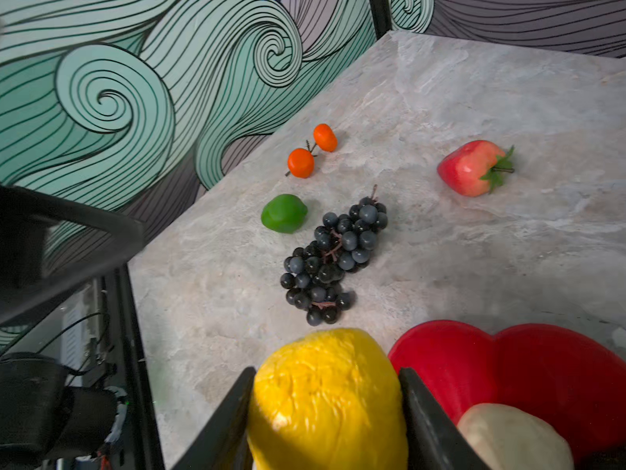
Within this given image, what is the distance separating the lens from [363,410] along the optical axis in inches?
2.69

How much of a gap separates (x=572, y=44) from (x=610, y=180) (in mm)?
242

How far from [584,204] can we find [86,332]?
68.2 cm

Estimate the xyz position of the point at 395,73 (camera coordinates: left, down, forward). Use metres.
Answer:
(-0.160, -0.291, 0.500)

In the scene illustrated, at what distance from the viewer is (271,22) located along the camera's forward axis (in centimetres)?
50.0

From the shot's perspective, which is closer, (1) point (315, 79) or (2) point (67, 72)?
(2) point (67, 72)

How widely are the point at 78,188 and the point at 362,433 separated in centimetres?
59.8

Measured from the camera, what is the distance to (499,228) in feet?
0.920

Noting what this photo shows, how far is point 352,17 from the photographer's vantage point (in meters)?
0.577

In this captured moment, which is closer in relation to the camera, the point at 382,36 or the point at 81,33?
the point at 81,33

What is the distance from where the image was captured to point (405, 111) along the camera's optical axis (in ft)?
1.423

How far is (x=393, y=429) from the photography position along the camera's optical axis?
7.1cm

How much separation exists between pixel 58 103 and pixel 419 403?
22.81 inches

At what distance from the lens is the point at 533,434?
0.150 metres

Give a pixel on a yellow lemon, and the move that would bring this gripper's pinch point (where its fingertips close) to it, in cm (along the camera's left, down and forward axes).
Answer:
(328, 403), offset (0.1, -0.9, -2.6)

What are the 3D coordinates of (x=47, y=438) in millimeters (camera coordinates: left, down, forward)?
(254, 182, 266)

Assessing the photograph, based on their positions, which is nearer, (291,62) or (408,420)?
(408,420)

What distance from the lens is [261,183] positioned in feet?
1.592
